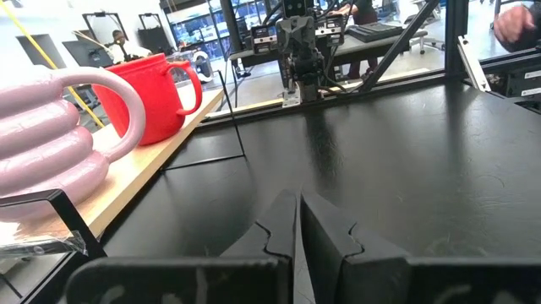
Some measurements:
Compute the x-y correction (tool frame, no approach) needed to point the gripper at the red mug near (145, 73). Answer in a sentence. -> The offset is 145 mm to the left and 39 mm up.
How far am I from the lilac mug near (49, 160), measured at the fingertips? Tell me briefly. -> My estimate: 195 mm.
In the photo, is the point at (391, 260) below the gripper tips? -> Yes.
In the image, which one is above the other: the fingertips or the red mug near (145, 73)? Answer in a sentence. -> The red mug near (145, 73) appears above the fingertips in the image.
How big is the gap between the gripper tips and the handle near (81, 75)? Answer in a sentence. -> Distance is 223 mm.
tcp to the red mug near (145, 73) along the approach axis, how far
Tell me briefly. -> 203 mm.
